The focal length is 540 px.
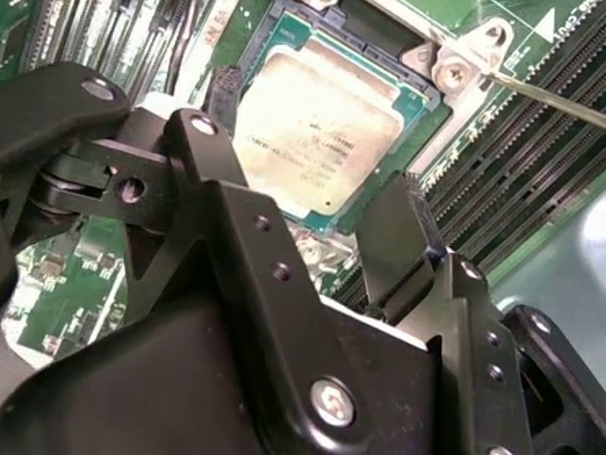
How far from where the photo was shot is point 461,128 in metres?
0.158

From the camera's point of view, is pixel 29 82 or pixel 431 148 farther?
pixel 431 148

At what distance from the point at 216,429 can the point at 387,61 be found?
11.0cm

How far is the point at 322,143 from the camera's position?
0.152m

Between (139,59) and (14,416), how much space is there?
0.362ft

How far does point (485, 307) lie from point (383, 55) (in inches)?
2.77

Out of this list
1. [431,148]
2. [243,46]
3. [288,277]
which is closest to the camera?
[288,277]

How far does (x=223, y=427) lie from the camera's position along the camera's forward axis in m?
0.063

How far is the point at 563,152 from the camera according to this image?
6.32 inches

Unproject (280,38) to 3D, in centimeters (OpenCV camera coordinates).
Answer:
(-0.6, -4.8, 13.7)

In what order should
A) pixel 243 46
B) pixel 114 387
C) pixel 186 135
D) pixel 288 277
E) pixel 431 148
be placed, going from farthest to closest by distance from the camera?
pixel 431 148 → pixel 243 46 → pixel 186 135 → pixel 288 277 → pixel 114 387

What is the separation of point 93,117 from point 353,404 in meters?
0.069

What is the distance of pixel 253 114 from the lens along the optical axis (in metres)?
0.147

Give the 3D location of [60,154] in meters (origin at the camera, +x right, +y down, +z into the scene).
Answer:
(-0.044, -0.013, 0.096)

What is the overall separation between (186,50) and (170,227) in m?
0.054

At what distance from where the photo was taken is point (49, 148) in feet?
0.287

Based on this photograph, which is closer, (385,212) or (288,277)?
(288,277)

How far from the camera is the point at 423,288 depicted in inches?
5.04

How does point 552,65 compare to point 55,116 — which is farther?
point 552,65

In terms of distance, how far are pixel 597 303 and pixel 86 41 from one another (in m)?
0.161

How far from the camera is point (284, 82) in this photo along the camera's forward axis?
143 millimetres

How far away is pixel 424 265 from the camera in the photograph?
131 mm

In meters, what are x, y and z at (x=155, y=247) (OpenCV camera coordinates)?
(-0.031, 0.004, 0.113)
